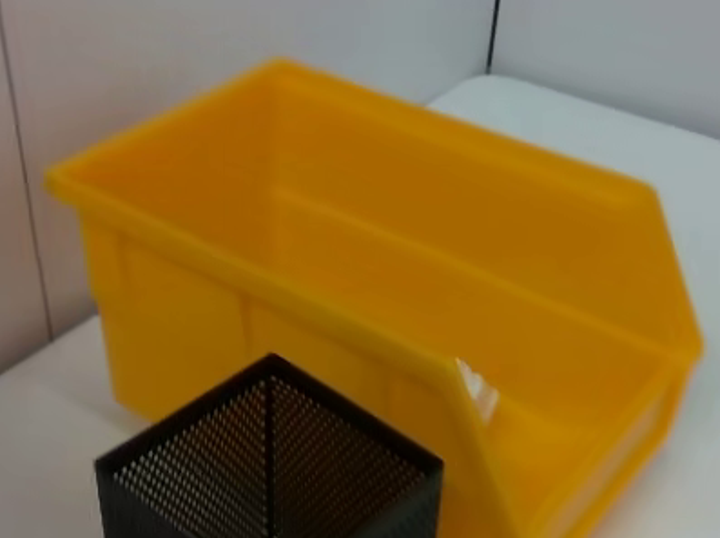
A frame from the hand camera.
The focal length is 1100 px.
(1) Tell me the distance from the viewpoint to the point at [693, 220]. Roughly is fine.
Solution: 64 cm.
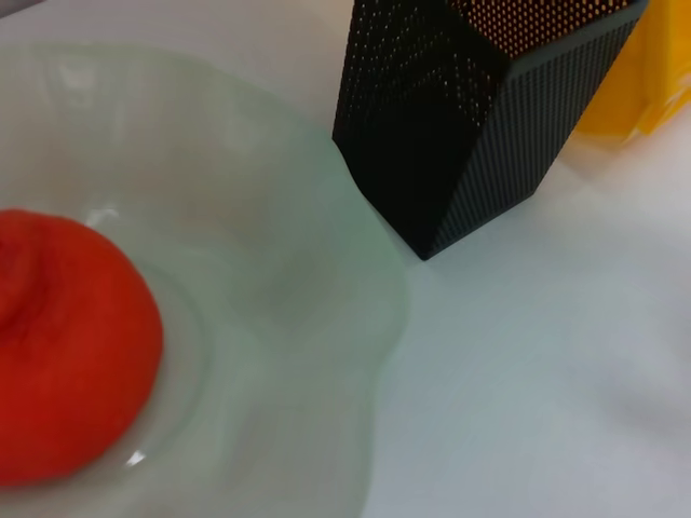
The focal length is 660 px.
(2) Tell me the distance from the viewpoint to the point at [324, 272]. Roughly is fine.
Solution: 25 cm.
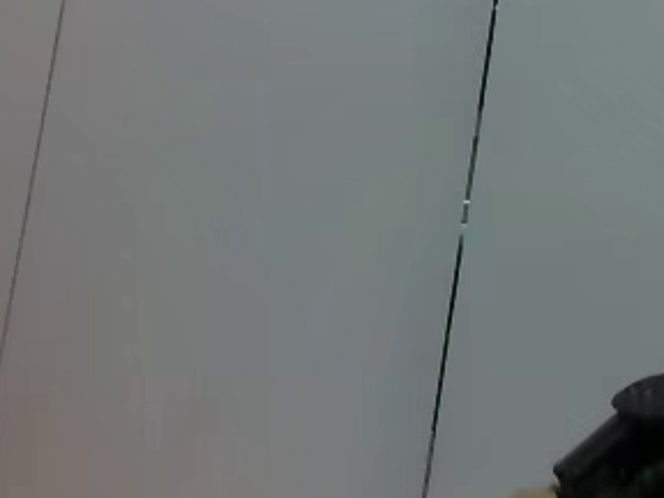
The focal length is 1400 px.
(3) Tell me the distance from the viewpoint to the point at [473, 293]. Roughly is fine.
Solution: 95 cm.
